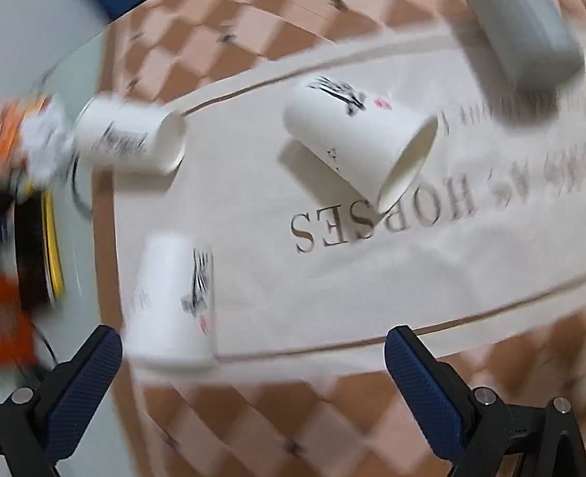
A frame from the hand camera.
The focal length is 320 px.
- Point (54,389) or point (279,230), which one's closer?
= point (54,389)
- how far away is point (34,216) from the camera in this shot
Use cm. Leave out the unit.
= 30.3
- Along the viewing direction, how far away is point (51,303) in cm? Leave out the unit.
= 28.0
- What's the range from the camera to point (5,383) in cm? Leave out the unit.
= 32.5
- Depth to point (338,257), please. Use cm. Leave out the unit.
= 23.6
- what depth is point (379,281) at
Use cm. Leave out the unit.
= 22.7
